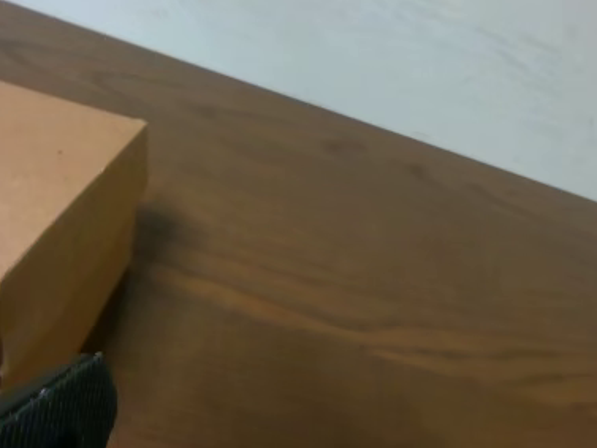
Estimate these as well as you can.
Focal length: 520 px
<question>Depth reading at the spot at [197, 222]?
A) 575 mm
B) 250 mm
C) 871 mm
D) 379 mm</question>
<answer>D</answer>
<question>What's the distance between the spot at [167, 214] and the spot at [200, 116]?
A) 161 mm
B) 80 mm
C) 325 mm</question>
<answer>A</answer>
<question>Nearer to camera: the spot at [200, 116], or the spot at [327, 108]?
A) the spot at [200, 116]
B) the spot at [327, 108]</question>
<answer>A</answer>
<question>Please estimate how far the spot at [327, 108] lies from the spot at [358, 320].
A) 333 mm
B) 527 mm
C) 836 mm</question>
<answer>A</answer>
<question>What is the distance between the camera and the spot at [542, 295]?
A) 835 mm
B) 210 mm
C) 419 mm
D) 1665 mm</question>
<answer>C</answer>
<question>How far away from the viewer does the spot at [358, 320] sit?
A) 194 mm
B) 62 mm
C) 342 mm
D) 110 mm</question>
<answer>C</answer>
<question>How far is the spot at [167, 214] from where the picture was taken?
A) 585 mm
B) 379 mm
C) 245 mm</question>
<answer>B</answer>
